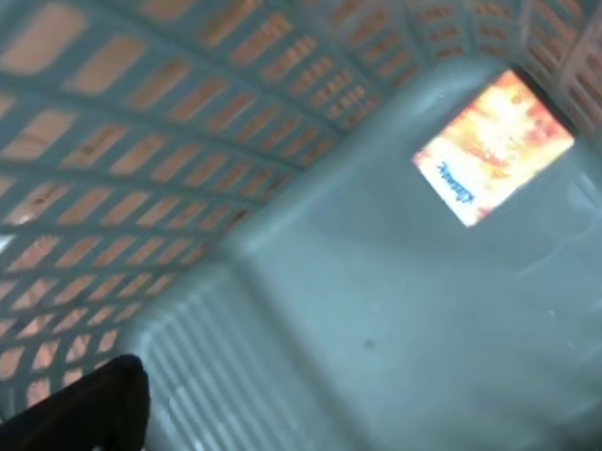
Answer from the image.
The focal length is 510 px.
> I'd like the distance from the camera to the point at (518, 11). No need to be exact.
22 cm
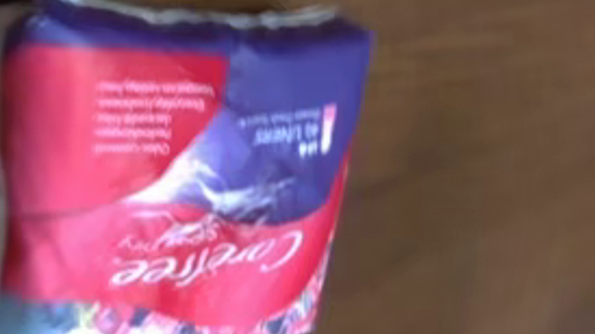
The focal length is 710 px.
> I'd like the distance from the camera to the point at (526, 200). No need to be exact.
49 cm
